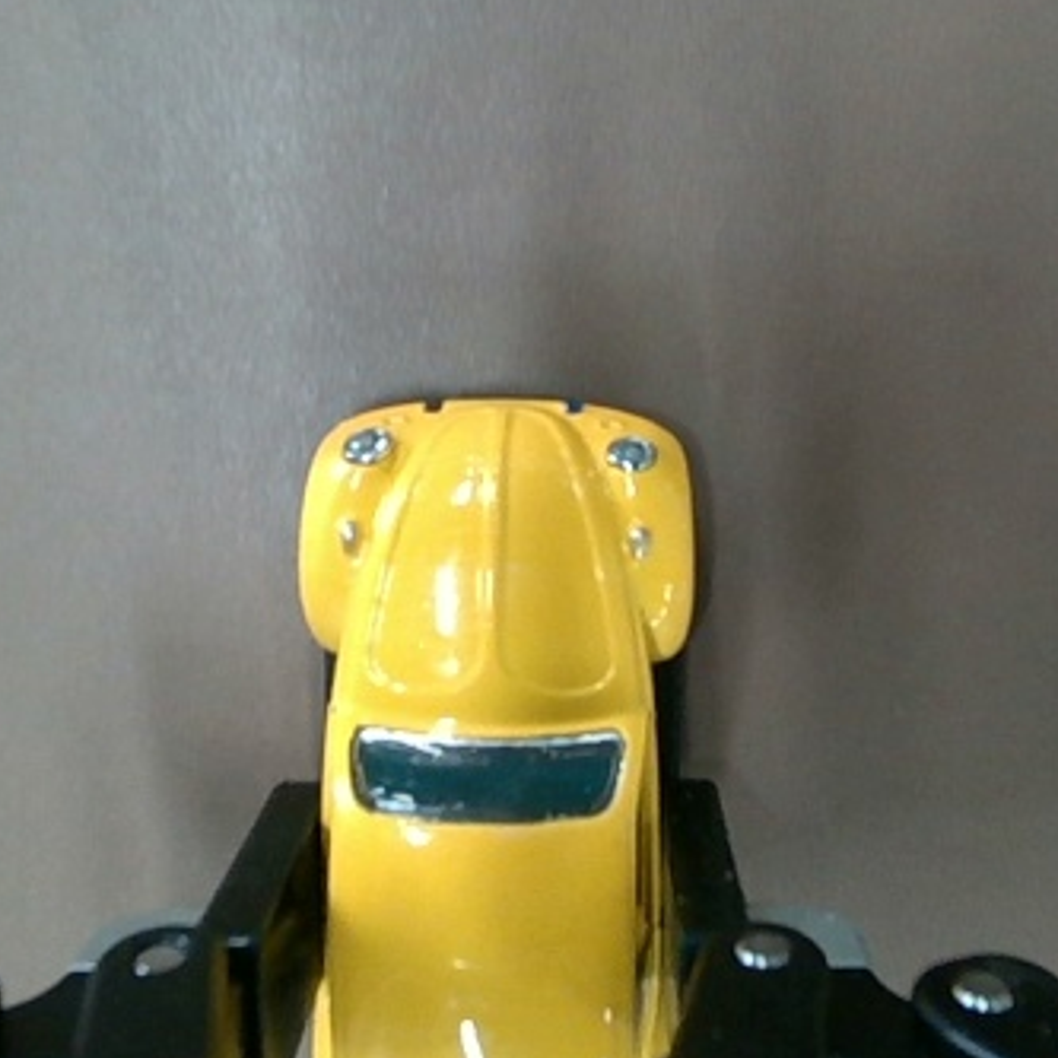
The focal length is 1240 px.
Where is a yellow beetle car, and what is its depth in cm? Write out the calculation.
Location: (490, 544)
Endpoints: (325, 765), (659, 765)
Span in pixels = 659 - 325 = 334 px
Real span ≈ 3.7 cm
Distance from the camera = focal length * real span / span in pixels = 1240 * 3.7 / 334 = 13.7 cm
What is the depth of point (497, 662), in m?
0.131
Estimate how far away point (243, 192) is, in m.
0.157
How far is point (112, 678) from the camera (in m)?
0.164
